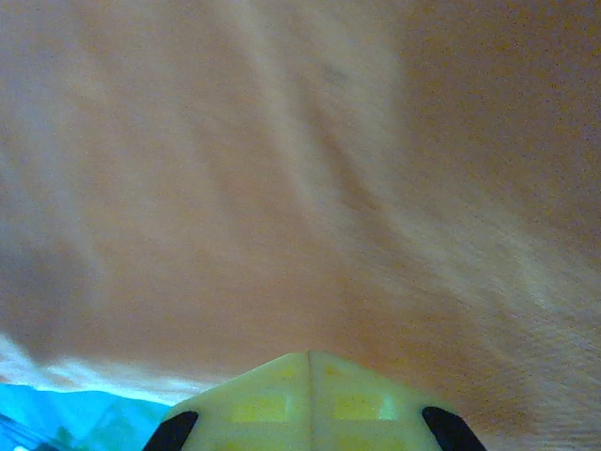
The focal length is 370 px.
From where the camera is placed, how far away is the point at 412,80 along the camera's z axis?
0.233ft

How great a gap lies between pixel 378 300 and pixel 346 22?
6.5cm

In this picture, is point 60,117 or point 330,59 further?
point 60,117

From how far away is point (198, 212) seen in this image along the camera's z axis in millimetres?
119

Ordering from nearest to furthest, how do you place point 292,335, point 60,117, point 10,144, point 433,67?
1. point 433,67
2. point 292,335
3. point 60,117
4. point 10,144

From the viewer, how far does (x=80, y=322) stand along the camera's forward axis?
203 millimetres

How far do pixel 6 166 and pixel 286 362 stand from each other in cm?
18.5

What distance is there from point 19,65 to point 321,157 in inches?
5.24

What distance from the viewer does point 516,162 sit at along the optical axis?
67mm

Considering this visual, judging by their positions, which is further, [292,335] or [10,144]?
[10,144]

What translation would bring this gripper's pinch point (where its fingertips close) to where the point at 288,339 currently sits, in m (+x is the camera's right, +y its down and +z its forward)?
(-0.006, 0.001, 0.027)

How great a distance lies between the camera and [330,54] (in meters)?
0.077

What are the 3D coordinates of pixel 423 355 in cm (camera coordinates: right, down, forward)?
(3.2, 3.4, 9.5)

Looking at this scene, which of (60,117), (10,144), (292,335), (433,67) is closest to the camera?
(433,67)

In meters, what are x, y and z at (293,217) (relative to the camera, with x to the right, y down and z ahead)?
(-0.003, -0.002, 0.099)

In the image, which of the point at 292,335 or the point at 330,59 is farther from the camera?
the point at 292,335

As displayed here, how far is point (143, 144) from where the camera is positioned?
0.120m

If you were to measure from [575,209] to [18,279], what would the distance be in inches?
11.33

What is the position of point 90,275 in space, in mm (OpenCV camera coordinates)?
(-103, 24, 176)

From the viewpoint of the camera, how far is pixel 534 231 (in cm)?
7.0

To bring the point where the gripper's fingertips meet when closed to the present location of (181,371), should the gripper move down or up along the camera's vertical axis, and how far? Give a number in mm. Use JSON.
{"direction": "down", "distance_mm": 29}

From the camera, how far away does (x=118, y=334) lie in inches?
7.20

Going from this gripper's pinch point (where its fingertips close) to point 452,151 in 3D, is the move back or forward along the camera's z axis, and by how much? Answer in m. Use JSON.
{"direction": "back", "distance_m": 0.021}

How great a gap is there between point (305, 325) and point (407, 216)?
5.1 centimetres

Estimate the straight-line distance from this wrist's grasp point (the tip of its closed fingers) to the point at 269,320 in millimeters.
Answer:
32

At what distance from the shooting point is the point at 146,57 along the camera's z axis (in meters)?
0.104

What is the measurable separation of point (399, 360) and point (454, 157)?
0.057 m
